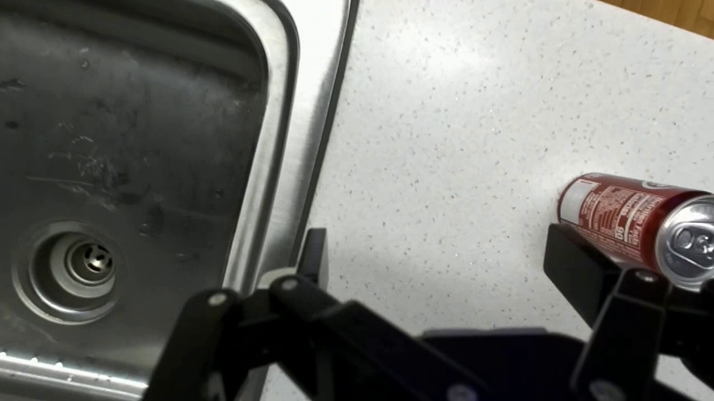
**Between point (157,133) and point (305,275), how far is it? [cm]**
36.1 cm

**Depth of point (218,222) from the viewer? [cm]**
43.3 cm

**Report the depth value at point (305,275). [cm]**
12.3 cm

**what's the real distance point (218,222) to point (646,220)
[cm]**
37.3 cm

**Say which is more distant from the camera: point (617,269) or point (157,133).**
point (157,133)

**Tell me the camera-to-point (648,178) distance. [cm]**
33.0 cm

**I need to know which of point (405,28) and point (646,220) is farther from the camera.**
point (405,28)

